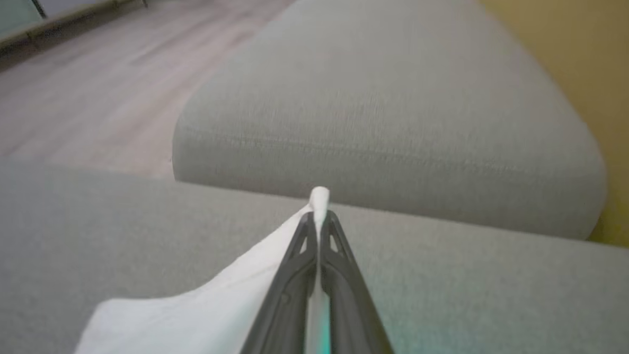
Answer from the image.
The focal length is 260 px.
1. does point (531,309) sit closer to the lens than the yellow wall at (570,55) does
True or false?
True
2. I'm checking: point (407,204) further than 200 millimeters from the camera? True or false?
True
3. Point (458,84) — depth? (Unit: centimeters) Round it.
36 centimeters from the camera.
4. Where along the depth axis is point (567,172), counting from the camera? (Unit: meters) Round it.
Estimated at 0.27 meters.
